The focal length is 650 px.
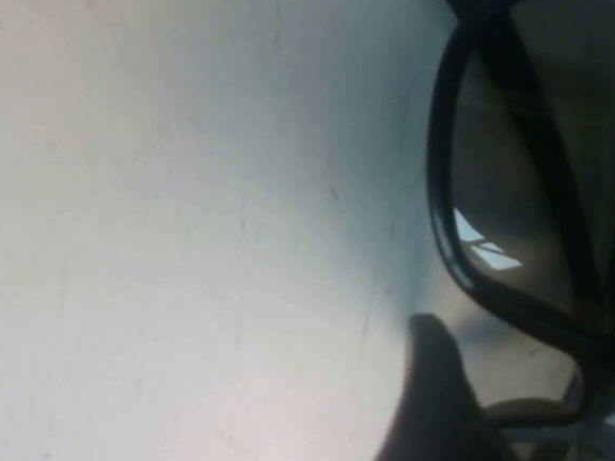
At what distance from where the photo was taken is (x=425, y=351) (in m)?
0.100

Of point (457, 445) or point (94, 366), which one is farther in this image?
point (94, 366)

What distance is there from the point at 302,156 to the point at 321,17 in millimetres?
25

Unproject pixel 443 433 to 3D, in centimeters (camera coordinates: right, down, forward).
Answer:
(1.6, 2.5, 7.8)

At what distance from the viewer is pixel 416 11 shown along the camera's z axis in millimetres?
120

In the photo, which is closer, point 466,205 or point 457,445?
point 457,445

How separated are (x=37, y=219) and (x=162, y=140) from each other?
29 mm

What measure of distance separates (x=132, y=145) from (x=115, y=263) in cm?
2.3

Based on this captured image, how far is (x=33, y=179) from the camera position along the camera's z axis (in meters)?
0.125

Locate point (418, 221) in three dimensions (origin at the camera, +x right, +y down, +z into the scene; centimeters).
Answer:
(2.2, -0.2, 12.7)

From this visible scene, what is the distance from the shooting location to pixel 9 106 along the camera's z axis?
122 millimetres

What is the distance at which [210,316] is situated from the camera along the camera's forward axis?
131 millimetres

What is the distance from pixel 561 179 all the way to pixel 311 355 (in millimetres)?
60

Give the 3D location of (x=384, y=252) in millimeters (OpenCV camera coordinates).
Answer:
(15, 4, 128)

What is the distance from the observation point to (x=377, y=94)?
0.401 ft

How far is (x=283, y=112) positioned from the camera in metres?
0.123

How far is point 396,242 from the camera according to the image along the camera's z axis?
0.128m

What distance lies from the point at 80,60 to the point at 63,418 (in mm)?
72

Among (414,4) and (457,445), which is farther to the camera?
(414,4)

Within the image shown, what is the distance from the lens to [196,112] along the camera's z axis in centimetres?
12.3

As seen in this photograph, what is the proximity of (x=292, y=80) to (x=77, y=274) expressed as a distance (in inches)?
2.22
